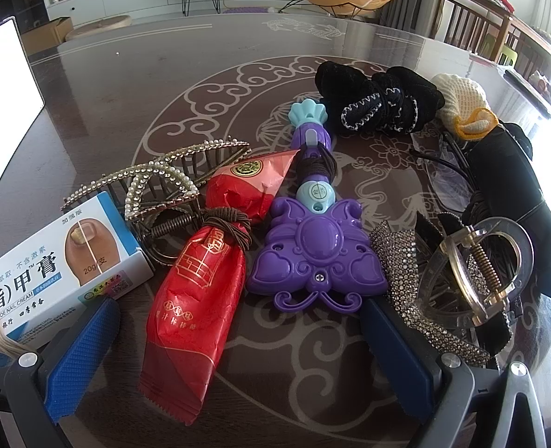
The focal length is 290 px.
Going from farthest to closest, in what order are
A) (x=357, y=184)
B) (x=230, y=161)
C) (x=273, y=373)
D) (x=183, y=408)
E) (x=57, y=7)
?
1. (x=57, y=7)
2. (x=357, y=184)
3. (x=230, y=161)
4. (x=273, y=373)
5. (x=183, y=408)

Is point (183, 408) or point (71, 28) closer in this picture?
point (183, 408)

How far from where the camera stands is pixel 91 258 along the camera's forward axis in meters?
0.090

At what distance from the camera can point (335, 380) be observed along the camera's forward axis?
0.321 ft

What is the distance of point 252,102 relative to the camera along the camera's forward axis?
7.68 inches

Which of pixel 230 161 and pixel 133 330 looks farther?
pixel 230 161

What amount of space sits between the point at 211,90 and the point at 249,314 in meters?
0.172

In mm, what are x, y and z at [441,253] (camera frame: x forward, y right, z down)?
(92, 61, 11)

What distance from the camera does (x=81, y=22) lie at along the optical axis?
1.660 m

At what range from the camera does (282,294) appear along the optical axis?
0.104 m

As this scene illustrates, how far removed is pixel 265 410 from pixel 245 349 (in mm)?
26

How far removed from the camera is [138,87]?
0.201 m

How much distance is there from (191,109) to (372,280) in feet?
0.532

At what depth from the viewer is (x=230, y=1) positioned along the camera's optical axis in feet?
6.275

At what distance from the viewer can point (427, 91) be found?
6.65 inches

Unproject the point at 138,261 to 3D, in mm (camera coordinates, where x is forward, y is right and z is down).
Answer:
(98, -51, 14)

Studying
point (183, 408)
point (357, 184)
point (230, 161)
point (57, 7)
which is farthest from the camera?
point (57, 7)

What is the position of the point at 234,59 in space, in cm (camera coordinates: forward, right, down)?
(23.9, -3.5, -15.6)

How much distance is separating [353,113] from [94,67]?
270 millimetres

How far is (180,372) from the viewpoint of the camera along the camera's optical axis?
2.76 inches

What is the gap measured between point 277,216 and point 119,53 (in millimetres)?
290

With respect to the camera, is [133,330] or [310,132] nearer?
[133,330]

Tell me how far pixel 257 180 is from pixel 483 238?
9.3cm
